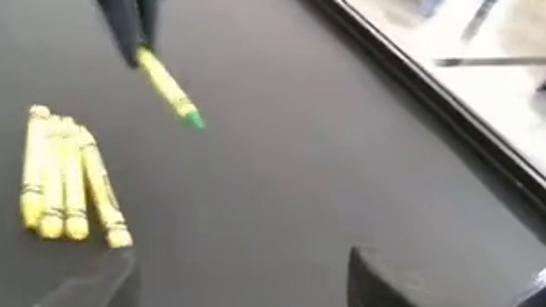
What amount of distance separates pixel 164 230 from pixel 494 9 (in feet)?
12.813

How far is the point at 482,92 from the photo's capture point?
2.801m

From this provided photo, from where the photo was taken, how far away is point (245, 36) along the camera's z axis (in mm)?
512

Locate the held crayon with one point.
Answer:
[166,88]

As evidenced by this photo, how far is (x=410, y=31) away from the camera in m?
3.102

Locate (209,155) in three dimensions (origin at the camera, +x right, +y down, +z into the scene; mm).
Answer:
(-41, 1, 366)

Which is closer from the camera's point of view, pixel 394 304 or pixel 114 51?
pixel 394 304

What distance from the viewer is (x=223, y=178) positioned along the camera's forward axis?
0.352 meters

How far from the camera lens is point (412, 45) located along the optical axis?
2963 millimetres

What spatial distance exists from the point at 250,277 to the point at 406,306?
0.723 ft

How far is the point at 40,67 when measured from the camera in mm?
373

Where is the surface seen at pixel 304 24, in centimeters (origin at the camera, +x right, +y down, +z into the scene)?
(2.8, -12.4, 57.5)

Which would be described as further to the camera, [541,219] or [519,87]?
[519,87]

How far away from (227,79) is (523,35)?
140.65 inches

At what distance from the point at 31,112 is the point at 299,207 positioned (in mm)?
172

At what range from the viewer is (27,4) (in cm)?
43.0

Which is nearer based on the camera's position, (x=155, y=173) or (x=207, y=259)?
(x=207, y=259)

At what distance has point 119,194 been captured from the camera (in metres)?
0.310
